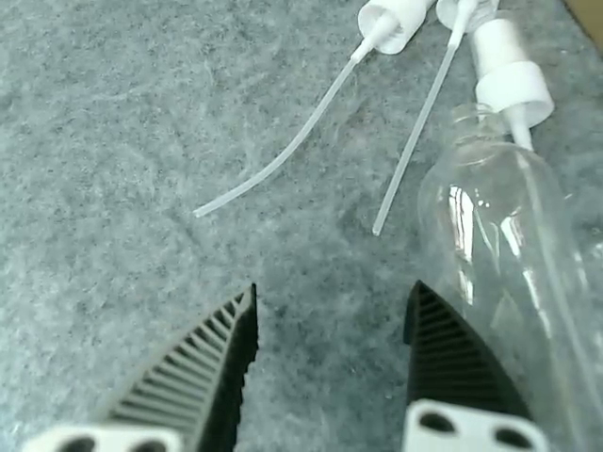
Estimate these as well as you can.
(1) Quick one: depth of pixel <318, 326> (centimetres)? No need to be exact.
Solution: 15 cm
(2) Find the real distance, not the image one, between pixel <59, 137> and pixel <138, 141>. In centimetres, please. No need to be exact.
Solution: 4 cm
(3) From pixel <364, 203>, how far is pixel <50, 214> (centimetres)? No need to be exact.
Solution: 13 cm
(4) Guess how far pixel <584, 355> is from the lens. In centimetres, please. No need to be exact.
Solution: 12 cm
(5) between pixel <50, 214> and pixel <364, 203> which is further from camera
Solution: pixel <50, 214>
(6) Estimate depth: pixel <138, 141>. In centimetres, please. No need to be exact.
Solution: 19 cm
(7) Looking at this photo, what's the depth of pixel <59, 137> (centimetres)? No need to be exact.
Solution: 20 cm
